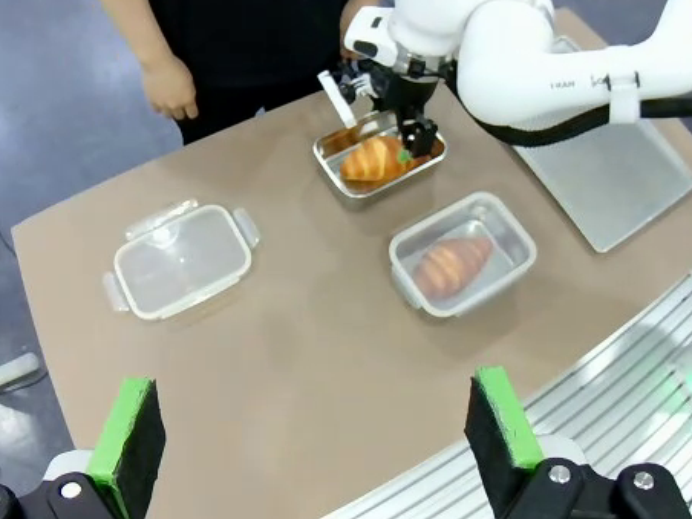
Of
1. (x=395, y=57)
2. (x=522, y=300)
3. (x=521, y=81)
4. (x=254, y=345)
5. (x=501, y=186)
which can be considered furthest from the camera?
(x=501, y=186)

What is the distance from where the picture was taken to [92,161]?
1923mm

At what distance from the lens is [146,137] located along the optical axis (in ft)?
6.489

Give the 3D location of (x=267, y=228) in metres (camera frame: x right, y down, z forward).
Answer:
(-0.115, -0.045, 0.808)

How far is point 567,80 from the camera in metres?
0.477

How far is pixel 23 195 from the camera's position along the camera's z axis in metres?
1.845

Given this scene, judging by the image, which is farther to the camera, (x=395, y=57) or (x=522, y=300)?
(x=522, y=300)

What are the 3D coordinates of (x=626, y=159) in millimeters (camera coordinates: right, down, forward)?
(508, -173, 903)

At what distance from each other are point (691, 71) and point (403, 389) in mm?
511

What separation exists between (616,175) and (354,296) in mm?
515

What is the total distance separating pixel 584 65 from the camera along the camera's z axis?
0.470 meters

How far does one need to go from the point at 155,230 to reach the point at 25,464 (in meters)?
1.213

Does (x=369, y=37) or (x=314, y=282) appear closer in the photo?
(x=369, y=37)

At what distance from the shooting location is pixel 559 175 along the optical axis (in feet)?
2.891

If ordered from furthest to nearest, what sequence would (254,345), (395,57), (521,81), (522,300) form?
(522,300), (254,345), (395,57), (521,81)

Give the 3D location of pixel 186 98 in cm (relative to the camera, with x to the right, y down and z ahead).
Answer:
(-25.4, -25.6, 83.6)

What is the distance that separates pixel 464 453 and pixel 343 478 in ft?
0.790

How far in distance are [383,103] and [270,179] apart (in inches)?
9.71

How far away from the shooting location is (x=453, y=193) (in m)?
0.854

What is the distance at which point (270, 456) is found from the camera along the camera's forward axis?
2.193ft

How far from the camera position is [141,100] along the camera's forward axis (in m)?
2.055

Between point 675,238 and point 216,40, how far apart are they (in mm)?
845

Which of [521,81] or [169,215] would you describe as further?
[169,215]
